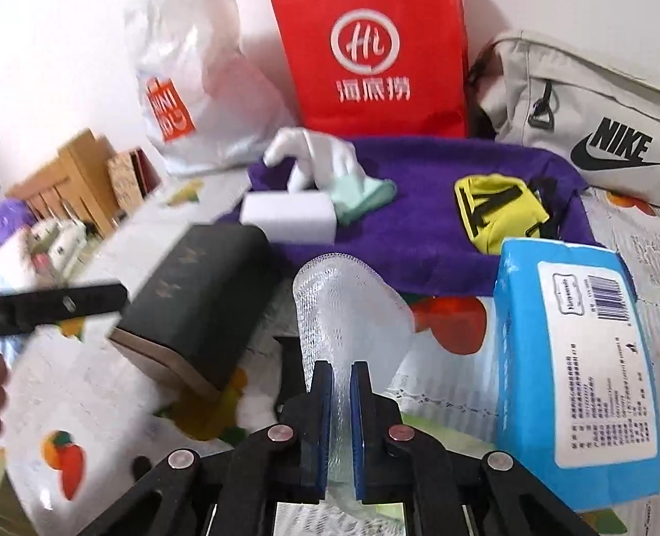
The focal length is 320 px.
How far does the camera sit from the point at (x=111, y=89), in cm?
The point at (x=111, y=89) appears at a camera distance of 59 cm.
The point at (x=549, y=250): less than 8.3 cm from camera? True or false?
False.
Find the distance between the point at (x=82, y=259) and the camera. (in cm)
From the lens, the point at (x=82, y=259) is about 84 cm away.
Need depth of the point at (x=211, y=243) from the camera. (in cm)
The range from the camera to the point at (x=211, y=243) is 22 cm.
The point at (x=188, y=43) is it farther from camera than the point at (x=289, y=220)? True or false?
True.
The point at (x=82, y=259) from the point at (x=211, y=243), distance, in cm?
In the real scene, the point at (x=82, y=259) and the point at (x=211, y=243) are separated by 98 cm, point to point.
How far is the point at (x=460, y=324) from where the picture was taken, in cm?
The distance between the lens and the point at (x=460, y=324) is 21 cm.
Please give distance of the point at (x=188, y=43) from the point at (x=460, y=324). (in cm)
Measured point to point, the point at (x=188, y=43) and the point at (x=460, y=324) are 44 cm apart.
